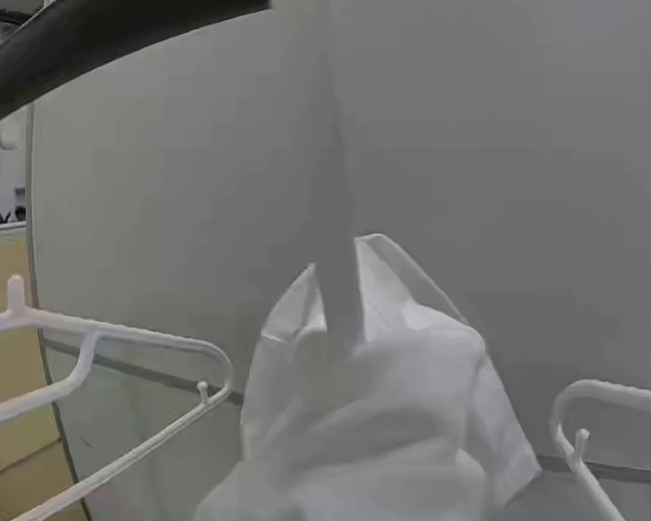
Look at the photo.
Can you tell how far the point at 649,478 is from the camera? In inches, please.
10.7
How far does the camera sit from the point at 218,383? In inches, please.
19.1
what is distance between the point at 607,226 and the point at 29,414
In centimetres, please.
140.8
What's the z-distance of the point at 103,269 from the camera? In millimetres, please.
561
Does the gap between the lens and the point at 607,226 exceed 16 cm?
Yes.
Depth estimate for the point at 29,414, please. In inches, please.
40.6
